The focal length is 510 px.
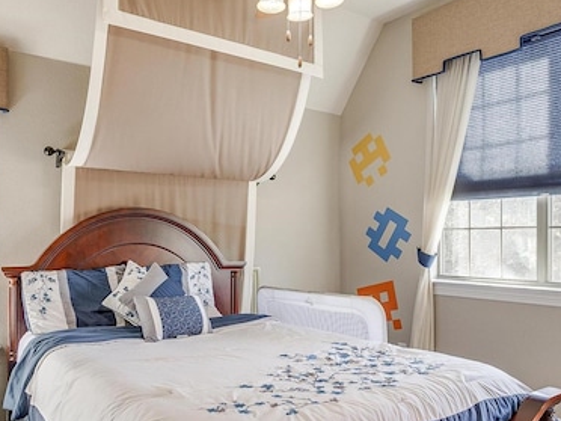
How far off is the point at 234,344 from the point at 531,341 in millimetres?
2089

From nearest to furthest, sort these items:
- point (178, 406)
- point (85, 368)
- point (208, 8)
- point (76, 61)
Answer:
point (178, 406), point (85, 368), point (208, 8), point (76, 61)

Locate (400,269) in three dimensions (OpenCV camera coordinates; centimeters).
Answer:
(98, 50, 423)

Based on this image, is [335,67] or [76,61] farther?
[335,67]

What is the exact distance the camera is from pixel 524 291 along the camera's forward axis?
11.3ft

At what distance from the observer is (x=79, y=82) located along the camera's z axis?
3.38 metres

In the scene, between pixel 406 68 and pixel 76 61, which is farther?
pixel 406 68

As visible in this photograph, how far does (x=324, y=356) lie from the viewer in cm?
228

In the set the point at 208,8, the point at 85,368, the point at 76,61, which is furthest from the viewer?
the point at 76,61

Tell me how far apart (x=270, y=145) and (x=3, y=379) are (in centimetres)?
235

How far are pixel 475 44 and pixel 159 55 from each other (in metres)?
2.23

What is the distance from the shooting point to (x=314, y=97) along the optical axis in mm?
4567

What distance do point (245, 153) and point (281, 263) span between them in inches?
48.1

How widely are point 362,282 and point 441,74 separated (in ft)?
5.94

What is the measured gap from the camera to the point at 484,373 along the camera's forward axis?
6.52 ft

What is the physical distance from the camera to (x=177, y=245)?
3497mm

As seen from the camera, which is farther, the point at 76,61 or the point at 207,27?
the point at 76,61

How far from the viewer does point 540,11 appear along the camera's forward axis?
11.2ft

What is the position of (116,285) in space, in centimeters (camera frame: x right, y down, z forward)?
(-101, 47, 302)

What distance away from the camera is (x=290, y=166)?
4539 millimetres

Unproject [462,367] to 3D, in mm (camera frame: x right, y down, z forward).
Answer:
(736, 643, 2062)

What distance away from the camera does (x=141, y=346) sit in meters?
2.41

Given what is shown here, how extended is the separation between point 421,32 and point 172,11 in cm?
221
